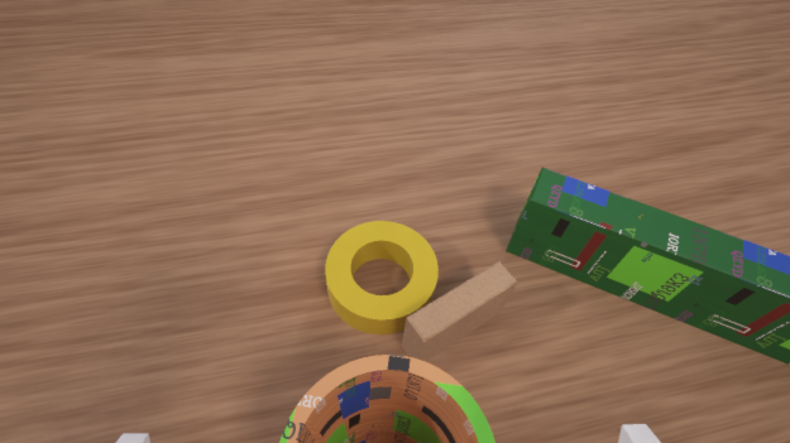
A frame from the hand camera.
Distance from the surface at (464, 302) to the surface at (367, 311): 0.047m
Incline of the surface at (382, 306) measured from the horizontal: 0 degrees
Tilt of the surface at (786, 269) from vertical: 90 degrees
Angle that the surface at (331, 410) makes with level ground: 87 degrees
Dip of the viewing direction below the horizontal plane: 55 degrees
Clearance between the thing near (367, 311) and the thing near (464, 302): 0.006m
